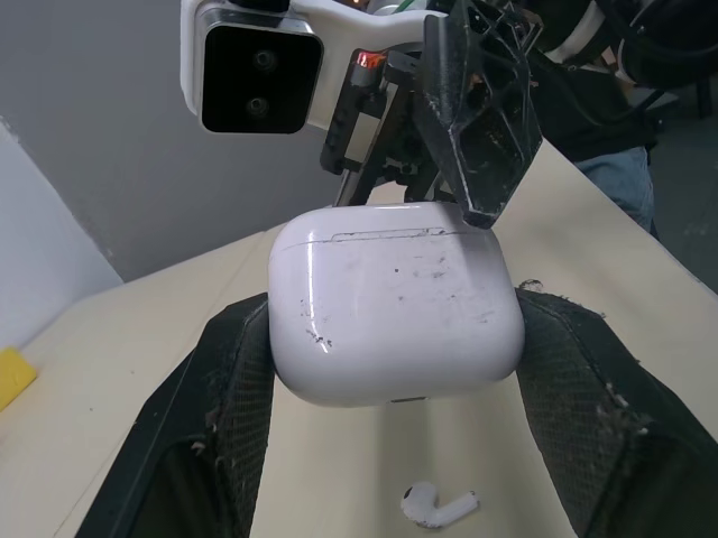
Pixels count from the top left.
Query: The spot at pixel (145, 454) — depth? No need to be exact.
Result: 57 millimeters.
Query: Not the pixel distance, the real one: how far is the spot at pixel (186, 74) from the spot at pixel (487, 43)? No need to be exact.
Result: About 94 millimeters, straight-line.
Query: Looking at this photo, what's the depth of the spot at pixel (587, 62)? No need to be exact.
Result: 244 millimeters from the camera.
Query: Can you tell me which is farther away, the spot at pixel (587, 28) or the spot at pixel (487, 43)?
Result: Probably the spot at pixel (587, 28).
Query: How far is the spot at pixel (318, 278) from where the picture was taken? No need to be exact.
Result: It's roughly 86 millimeters from the lens.
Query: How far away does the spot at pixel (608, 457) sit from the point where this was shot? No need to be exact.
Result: Depth: 62 millimeters.
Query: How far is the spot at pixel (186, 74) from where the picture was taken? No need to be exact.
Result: Looks like 138 millimeters.
